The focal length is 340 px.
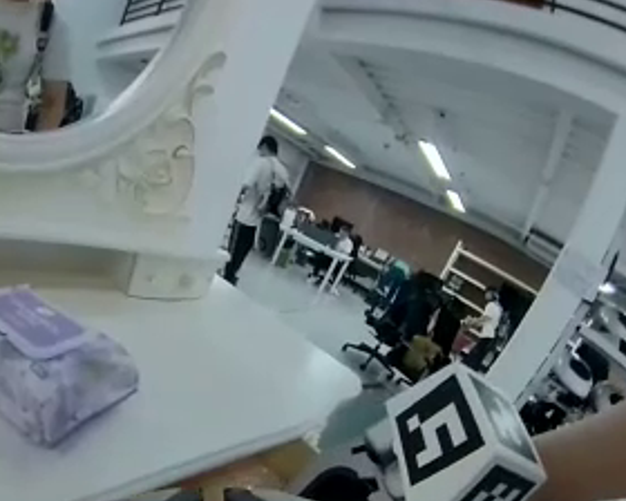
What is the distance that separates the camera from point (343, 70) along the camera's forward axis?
3.615 m

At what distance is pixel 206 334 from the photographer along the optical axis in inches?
18.11

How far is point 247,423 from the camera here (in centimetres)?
31.8

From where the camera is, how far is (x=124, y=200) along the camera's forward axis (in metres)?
0.497

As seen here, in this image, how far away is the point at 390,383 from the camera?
338.3 cm

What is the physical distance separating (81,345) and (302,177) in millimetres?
5096

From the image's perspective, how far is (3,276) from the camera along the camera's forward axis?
0.331m

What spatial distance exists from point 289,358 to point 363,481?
1.031 ft

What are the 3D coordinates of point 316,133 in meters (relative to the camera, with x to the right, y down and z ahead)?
(0.085, -1.618, 4.821)

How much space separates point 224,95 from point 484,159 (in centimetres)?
446.2

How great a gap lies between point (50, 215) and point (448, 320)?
3.302 metres

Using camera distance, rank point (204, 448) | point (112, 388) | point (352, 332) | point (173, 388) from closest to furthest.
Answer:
point (112, 388), point (204, 448), point (173, 388), point (352, 332)

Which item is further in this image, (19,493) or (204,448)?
(204,448)

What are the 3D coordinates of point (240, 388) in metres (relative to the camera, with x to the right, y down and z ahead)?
(-0.081, 0.163, 0.374)

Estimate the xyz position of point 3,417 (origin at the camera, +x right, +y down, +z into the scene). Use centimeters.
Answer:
(-22.3, 11.6, 15.7)

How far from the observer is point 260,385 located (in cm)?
40.4

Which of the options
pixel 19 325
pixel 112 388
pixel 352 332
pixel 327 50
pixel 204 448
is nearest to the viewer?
pixel 19 325

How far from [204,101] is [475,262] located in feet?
16.993

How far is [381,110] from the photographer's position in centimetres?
422.9

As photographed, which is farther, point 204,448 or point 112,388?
point 204,448

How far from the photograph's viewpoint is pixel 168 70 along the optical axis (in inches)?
19.43

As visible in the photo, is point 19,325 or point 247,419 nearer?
point 19,325

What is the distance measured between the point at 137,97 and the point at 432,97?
12.365ft
